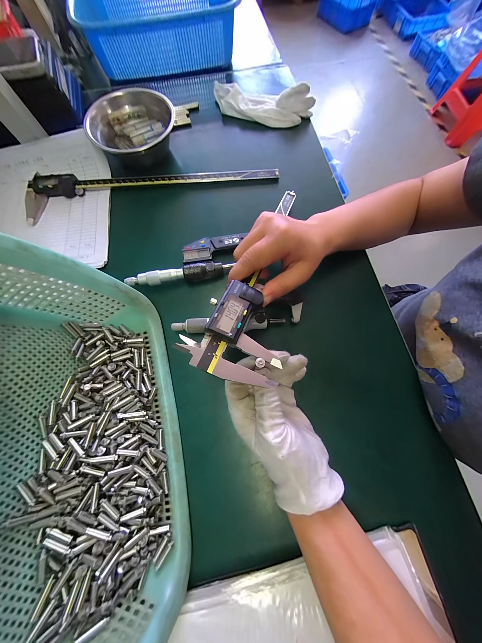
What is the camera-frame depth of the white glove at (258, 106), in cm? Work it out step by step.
Edges: (215, 100), (315, 102)
Physical span parallel to the image plane ≈ 18.0 cm
Span in pixels = sqrt((315 - 215)^2 + (102 - 100)^2) = 100 px
Focal length ≈ 200 px
Depth = focal length * physical span / span in pixels = 200 * 18.0 / 100 = 36.0 cm
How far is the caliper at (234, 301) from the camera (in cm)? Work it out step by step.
Edges: (293, 192), (177, 349)
Physical span parallel to the image plane ≈ 21.0 cm
Span in pixels = sqrt((293 - 177)^2 + (349 - 192)^2) = 195 px
Depth = focal length * physical span / span in pixels = 200 * 21.0 / 195 = 21.5 cm
